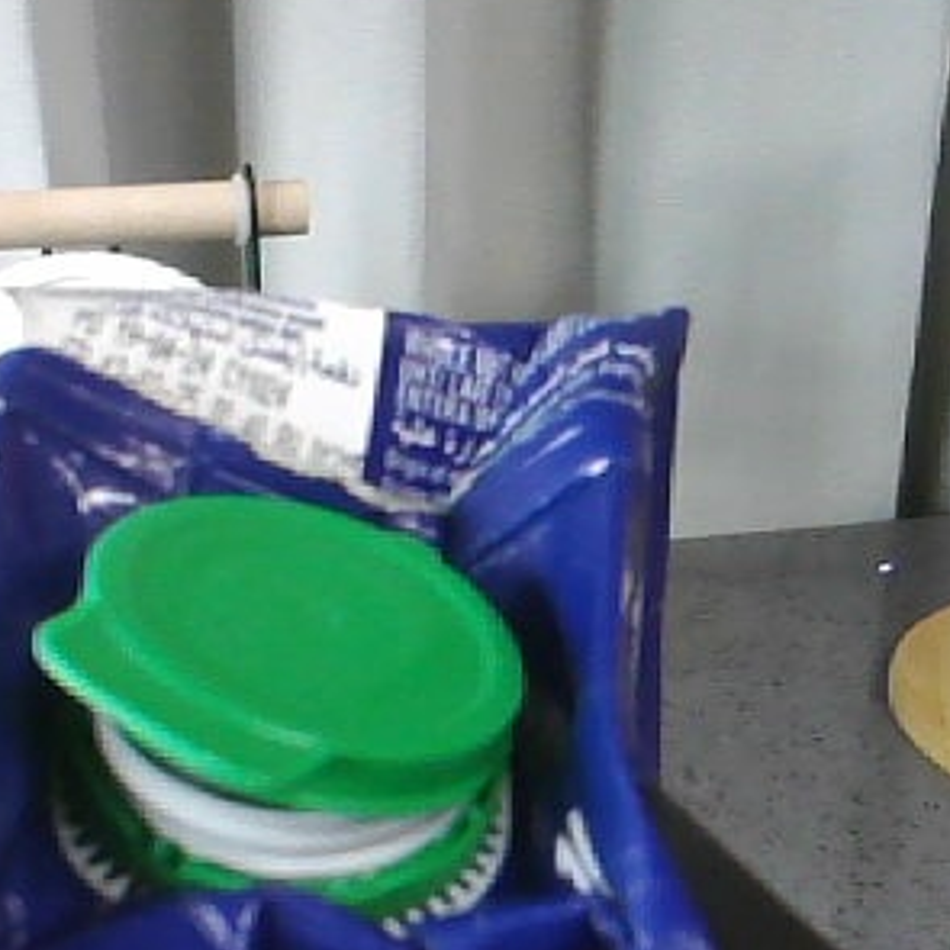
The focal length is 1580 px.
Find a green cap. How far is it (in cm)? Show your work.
Position in the image: (294, 652)
Edge pixels: (81, 595), (514, 718)
Apparent size = √((514 - 81)² + (718 - 595)²) = 450 px
Real size ≈ 2.9 cm
Depth = focal length · real size / apparent size = 1580 · 2.9 / 450 = 10.2 cm
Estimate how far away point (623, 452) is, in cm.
12.1
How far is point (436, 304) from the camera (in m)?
0.524
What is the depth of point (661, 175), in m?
0.544
